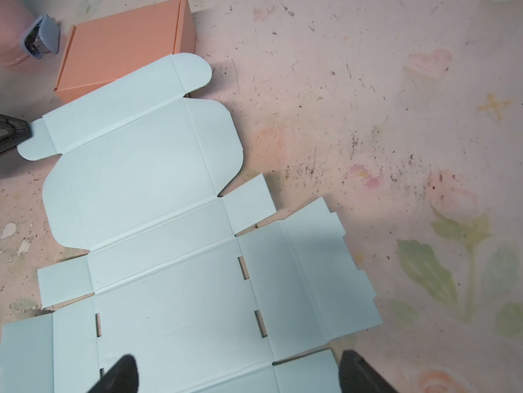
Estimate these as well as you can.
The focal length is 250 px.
To centre the orange box @ column 114, row 45 in a zoomed-in view, which direction should the image itself be dragged, right or left?
Options: left | right
Answer:
right
Which image direction, left or right, takes a centred tool away from the paper box @ column 148, row 145?
Options: right | left
Answer:
right
